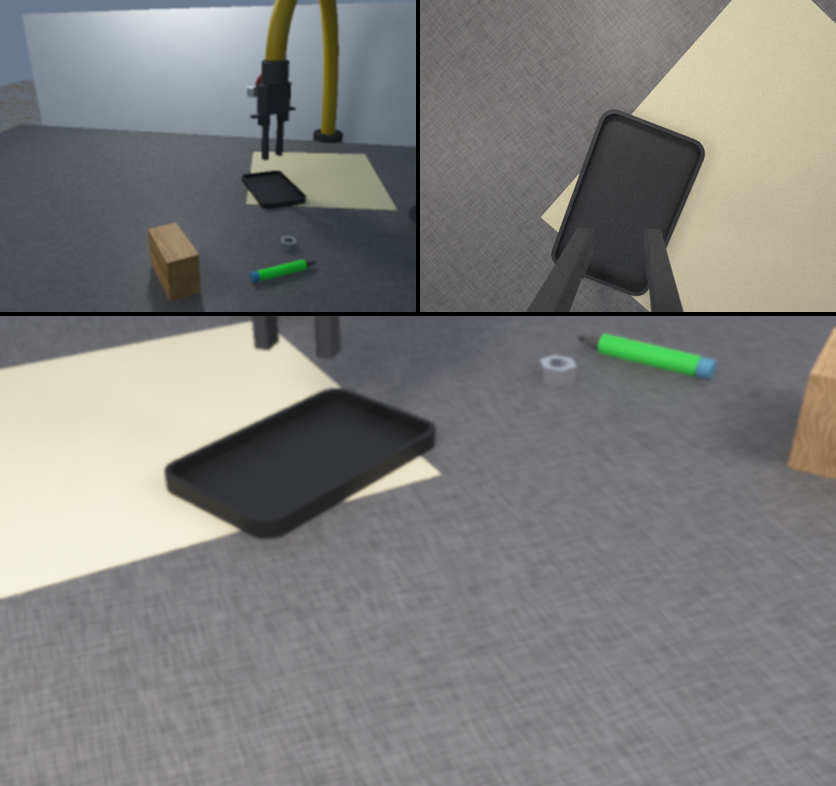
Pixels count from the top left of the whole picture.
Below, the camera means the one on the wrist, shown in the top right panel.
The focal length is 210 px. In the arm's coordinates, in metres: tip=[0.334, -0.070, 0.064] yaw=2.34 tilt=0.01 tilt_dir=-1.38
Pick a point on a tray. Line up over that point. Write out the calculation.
Tray: pixel (628, 195)
Going straight down, the gripper lands at: (625, 201)
Gap right in the image ~ 0.003 m
Gap up in the image ~ 0.005 m
Image right, in the arm's axes = (cos(yaw), sin(yaw)) = (cos(2.34), sin(2.34)) = (-0.696, 0.718)
Image up, in the arm's axes = (-sin(yaw), cos(yaw)) = (-0.718, -0.696)
Move = gap right * image right + gap up * image up = 0.003 * (-0.696, 0.718) + 0.005 * (-0.718, -0.696) = (-0.006, -0.001) m
Goal = tip + move = (0.334, -0.070) + (-0.006, -0.001) = (0.328, -0.071) m
Length of the move = sqrt((-0.006)**2 + (-0.001)**2) = 0.006 m
Already lined up (within 0.02 m)? 0.006 < 0.02, so yes
